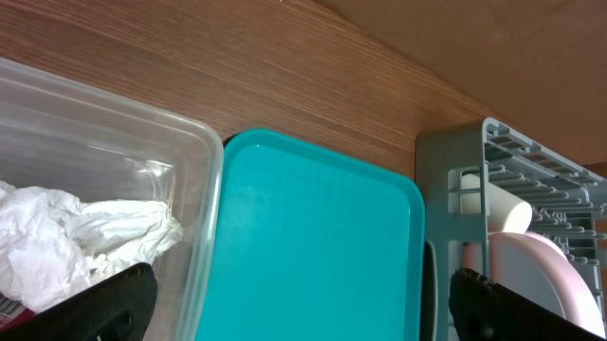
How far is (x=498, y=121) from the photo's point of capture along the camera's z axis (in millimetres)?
425

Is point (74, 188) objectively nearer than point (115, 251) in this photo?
No

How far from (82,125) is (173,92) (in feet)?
0.281

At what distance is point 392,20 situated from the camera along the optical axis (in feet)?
1.425

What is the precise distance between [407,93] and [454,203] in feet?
0.623

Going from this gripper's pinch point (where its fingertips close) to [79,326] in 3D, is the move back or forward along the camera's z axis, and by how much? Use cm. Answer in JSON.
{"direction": "back", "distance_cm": 3.2}

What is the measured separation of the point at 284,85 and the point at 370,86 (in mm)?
145

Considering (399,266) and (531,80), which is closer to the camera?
(399,266)

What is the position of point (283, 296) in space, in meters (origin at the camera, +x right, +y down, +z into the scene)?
(-0.023, 0.132, 0.327)

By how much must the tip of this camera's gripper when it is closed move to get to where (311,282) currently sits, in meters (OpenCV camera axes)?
(0.009, 0.092, 0.252)

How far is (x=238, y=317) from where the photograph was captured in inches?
11.78

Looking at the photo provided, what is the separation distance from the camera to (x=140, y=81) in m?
0.289

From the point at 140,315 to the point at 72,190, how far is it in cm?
21.4

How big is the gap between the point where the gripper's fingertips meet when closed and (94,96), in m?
0.162

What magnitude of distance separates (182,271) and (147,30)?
0.234 metres

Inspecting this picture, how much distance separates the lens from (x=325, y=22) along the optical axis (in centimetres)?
42.1

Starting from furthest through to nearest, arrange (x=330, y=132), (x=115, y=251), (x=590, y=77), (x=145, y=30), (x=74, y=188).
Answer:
(x=590, y=77) > (x=330, y=132) > (x=145, y=30) > (x=74, y=188) > (x=115, y=251)

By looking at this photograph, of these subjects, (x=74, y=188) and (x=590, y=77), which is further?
(x=590, y=77)

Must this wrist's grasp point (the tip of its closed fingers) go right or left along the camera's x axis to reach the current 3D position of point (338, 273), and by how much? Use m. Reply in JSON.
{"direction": "right", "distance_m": 0.041}

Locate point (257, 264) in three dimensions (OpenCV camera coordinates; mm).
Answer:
(-49, 96, 318)

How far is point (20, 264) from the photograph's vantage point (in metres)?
0.177

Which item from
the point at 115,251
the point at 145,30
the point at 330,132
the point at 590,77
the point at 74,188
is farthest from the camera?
the point at 590,77

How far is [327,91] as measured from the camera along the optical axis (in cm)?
40.5

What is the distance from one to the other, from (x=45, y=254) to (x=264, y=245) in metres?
0.183

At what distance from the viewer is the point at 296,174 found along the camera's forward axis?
35.7 centimetres

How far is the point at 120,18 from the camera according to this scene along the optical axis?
0.945ft

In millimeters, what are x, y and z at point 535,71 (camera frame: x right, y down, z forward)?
(374, -163, 494)
